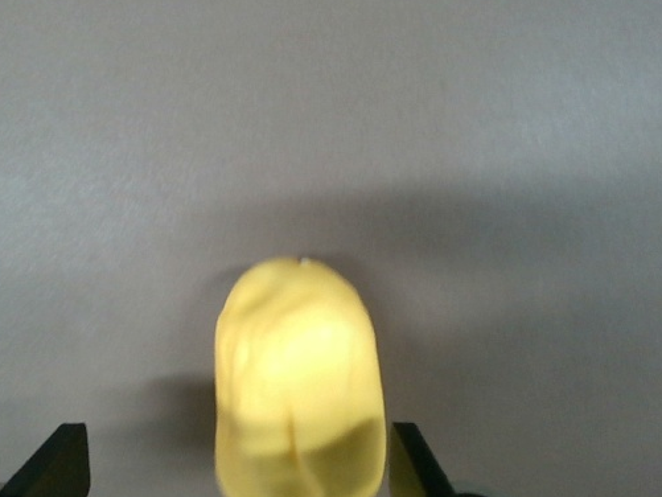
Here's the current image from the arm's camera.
camera range to the potato: 0.139 meters
the potato alignment move from the tool axis: 0.018 meters to the right, then 0.030 meters up
